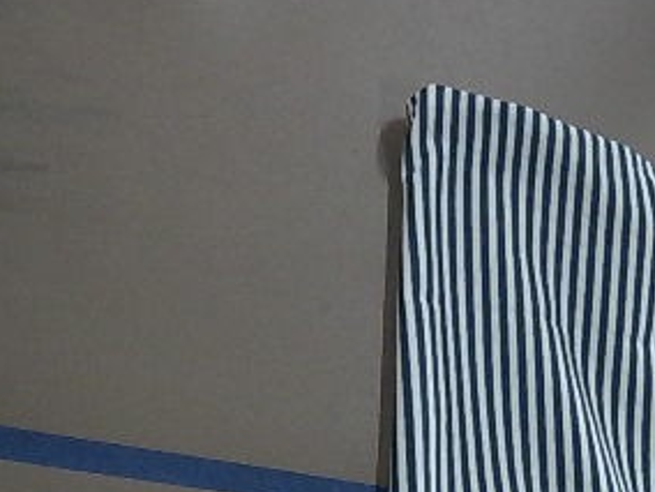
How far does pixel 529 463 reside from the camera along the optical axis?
14.64 inches

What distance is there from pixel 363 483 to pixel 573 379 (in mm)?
94

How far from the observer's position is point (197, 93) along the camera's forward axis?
0.40 m

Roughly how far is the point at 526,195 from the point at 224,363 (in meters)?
0.14

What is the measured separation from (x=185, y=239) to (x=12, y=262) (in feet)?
0.19

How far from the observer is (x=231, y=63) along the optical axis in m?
0.41

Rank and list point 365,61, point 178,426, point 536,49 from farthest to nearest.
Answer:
point 536,49 → point 365,61 → point 178,426

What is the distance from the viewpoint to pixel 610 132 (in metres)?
0.47

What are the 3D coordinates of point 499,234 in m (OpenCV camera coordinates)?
(0.066, -0.004, 0.412)

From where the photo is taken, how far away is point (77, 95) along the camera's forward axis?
0.38 meters

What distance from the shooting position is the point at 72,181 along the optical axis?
0.36 m

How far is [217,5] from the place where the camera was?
0.42 meters

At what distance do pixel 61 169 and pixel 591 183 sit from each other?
0.20 meters

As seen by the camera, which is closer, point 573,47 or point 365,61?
point 365,61

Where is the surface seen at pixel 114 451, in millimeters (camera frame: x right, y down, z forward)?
(-65, 63, 329)

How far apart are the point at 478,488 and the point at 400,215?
107mm

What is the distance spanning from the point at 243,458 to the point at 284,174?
0.11 metres

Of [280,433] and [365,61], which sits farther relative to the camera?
[365,61]

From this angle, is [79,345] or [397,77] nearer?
[79,345]

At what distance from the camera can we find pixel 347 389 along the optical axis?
0.37m

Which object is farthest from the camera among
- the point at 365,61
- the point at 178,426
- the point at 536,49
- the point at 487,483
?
the point at 536,49

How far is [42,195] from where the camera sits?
0.36 metres

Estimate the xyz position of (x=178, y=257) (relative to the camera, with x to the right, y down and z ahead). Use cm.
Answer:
(-5.0, 0.4, 36.6)
